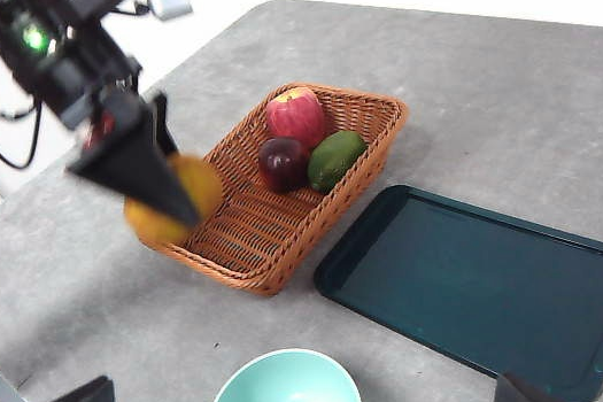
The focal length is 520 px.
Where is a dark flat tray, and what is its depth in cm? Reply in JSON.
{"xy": [482, 290], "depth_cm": 46.8}
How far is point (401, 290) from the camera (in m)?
0.49
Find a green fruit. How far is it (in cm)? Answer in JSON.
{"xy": [334, 161], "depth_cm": 54.9}
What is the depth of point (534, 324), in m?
0.43
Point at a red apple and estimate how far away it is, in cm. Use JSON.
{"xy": [295, 114], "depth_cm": 59.6}
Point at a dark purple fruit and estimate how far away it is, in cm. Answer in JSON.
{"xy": [280, 163], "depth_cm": 56.7}
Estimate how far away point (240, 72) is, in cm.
84.6
